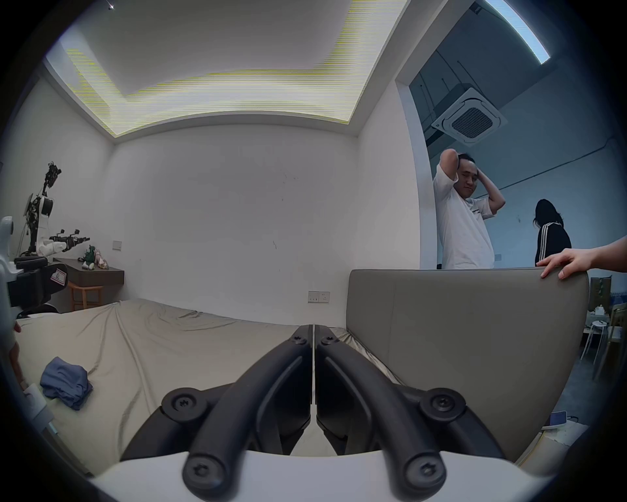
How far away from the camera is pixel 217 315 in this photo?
139.9 cm

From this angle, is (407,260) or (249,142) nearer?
(407,260)

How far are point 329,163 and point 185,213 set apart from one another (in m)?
1.431

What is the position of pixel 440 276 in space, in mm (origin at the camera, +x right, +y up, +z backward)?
(432, -83, -534)

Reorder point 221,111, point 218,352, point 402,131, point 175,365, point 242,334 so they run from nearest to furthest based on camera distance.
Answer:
point 175,365
point 218,352
point 402,131
point 242,334
point 221,111

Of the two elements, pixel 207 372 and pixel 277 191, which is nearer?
pixel 207 372

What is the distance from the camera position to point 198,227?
4.707 ft

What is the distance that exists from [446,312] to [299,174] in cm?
153.8

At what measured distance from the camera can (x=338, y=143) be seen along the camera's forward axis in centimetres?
168.8

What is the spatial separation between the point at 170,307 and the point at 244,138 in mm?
1760

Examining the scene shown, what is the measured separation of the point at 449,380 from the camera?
37.7 cm

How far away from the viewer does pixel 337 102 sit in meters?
1.386

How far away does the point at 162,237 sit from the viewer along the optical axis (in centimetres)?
137.2

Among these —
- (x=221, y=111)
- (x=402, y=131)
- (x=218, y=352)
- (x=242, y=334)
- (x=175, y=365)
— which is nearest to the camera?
(x=175, y=365)

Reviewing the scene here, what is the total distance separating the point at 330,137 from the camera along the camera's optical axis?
1683 mm

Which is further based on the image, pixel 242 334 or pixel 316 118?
pixel 316 118

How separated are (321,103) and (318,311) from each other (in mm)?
1933

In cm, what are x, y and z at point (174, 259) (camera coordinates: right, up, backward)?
(-125.3, -6.8, -138.0)

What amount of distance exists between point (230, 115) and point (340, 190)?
1.378m

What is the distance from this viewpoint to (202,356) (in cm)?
71.4

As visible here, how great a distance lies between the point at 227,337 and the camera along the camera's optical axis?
101.0cm

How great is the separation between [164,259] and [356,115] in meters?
2.241

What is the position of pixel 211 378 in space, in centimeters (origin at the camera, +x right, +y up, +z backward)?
(-41.0, -51.3, -55.9)
